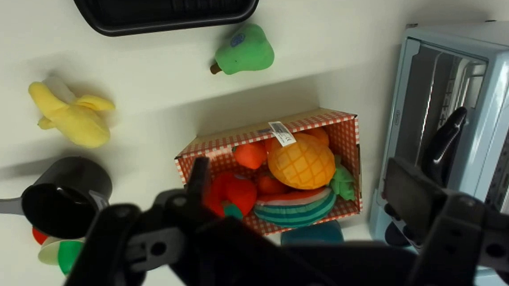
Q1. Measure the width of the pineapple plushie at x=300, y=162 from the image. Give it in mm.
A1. ~95 mm

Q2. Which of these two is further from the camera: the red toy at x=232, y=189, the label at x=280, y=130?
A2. the red toy

